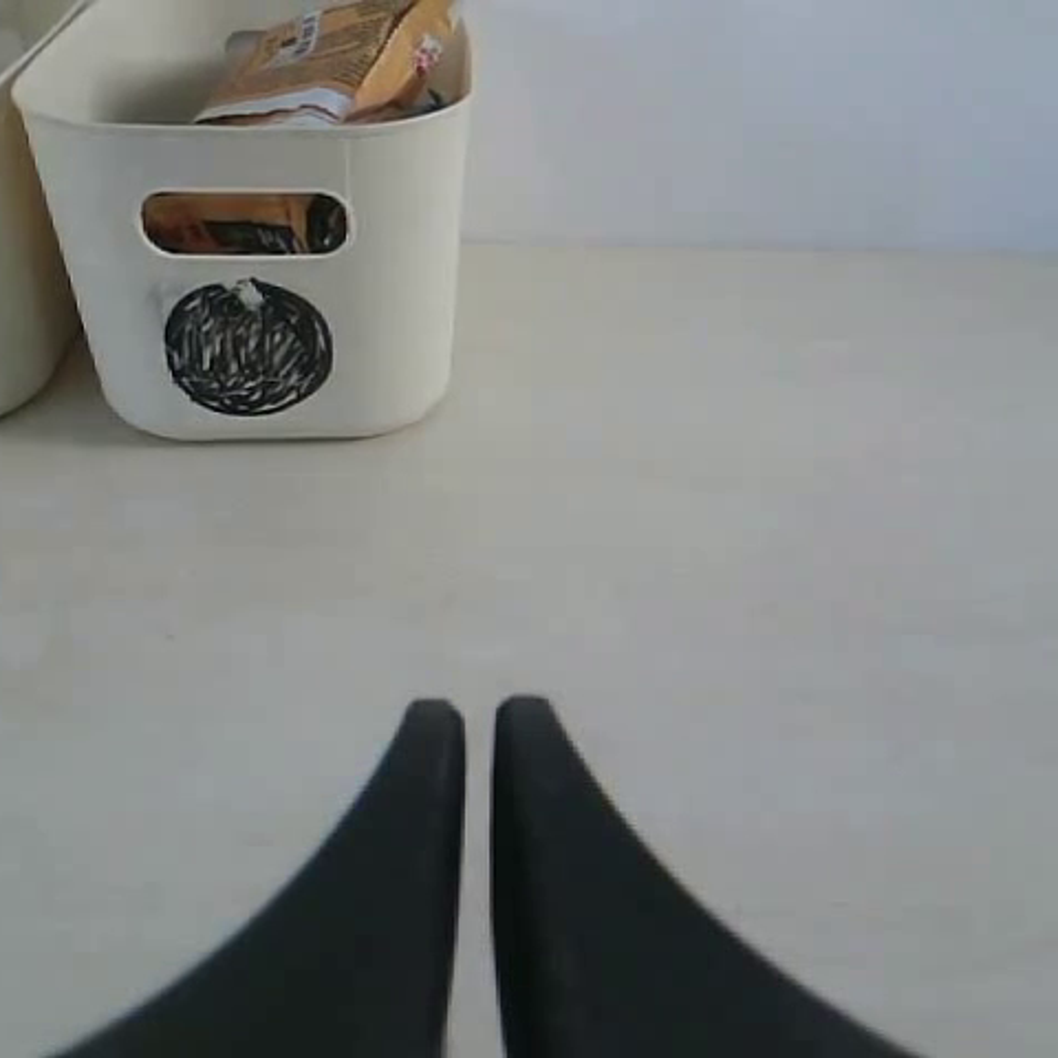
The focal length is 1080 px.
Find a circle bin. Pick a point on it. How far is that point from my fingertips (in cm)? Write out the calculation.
Where the fingertips would meet: pixel (487, 773), depth ≈ 12.0 cm
Circle bin: pixel (389, 265), depth ≈ 43.1 cm
Forward = object depth − fingertip depth = 43.1 − 12.0 = 31.1 cm
Right of the fingertips ≈ -4.1 cm
Down from the fingertips ≈ -11.9 cm
Total distance = √(forward² + right² + down²) = √(31.1² + (-4.1)² + (-11.9)²) = 33.6 cm
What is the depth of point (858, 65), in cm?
60.5
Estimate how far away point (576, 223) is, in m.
0.67
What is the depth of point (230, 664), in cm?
37.4
